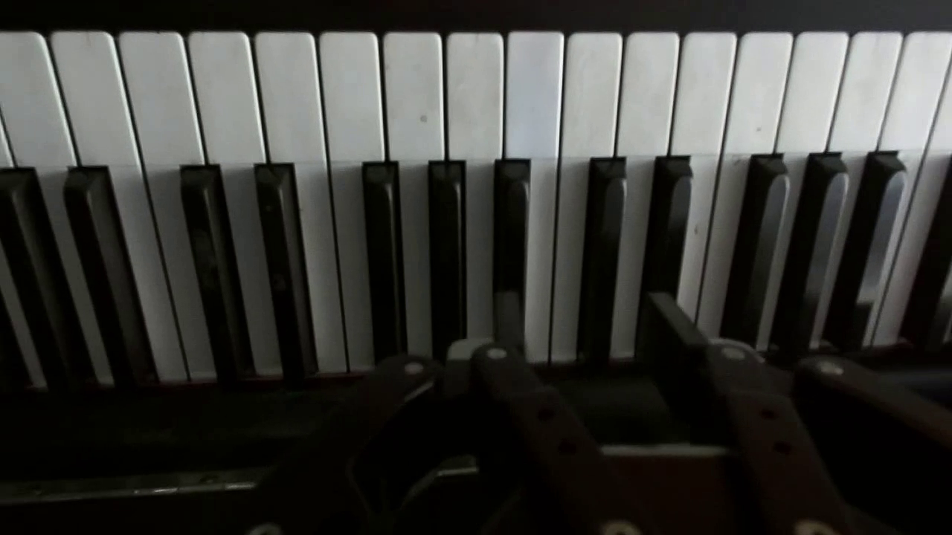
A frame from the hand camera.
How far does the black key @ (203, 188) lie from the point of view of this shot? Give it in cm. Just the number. 21
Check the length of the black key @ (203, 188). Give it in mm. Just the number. 95
